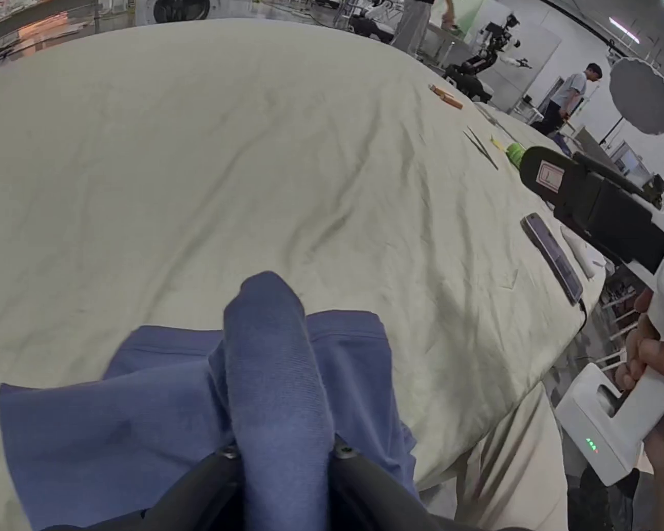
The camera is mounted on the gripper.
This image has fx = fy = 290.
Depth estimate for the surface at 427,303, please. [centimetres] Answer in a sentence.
The depth of the surface at 427,303 is 25.7 centimetres.
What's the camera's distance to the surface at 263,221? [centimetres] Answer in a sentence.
The surface at 263,221 lies at roughly 24.4 centimetres from the camera.
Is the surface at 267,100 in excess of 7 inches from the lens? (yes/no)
Yes.
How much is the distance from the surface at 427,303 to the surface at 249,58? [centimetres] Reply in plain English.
Straight-line distance, the surface at 427,303 to the surface at 249,58: 53.8 centimetres.
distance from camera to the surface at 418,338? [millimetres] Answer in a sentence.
The depth of the surface at 418,338 is 235 millimetres.
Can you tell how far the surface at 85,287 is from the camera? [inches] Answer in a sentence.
Along the camera's viewing axis, the surface at 85,287 is 6.3 inches out.
